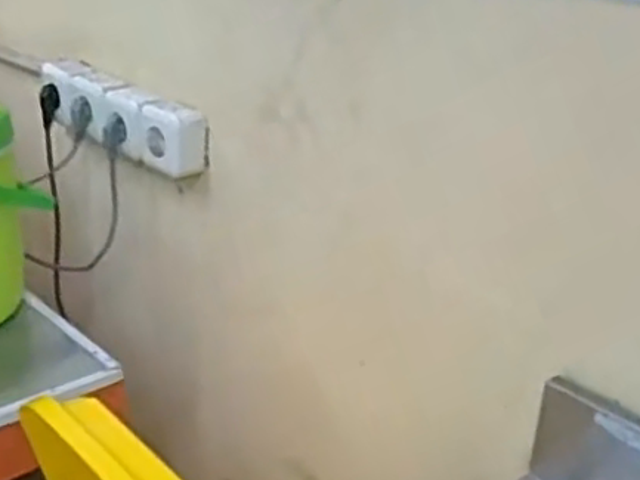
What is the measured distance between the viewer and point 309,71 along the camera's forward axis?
93.0 cm

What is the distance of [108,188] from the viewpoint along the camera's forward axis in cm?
123.0

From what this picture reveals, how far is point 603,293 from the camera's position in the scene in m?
0.765

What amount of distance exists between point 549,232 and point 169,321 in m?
0.625

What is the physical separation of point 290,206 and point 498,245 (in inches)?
10.69

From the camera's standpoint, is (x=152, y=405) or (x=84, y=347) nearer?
(x=84, y=347)

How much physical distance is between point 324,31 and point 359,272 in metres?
0.254

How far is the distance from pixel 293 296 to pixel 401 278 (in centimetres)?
17.5

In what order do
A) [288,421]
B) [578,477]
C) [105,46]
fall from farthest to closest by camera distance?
[105,46] > [288,421] > [578,477]

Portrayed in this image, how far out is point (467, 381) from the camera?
2.910ft

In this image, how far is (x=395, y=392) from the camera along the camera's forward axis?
3.132 feet

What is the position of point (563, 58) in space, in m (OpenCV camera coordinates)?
(0.198, -0.147, 0.732)

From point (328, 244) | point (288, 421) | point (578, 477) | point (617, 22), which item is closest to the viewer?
point (617, 22)

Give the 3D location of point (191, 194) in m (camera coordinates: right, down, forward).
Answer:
(-0.163, -0.058, 1.129)

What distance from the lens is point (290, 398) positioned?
109.9 centimetres

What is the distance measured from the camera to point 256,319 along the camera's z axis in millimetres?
1110

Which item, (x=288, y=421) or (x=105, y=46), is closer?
(x=288, y=421)

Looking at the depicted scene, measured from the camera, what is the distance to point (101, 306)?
1314mm

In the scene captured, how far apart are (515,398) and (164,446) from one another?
2.178 feet

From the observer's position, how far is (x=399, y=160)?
2.907 feet

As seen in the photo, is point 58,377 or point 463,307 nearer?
point 463,307

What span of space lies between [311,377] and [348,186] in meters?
0.253

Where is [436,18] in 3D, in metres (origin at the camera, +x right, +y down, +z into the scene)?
(0.105, -0.199, 0.807)
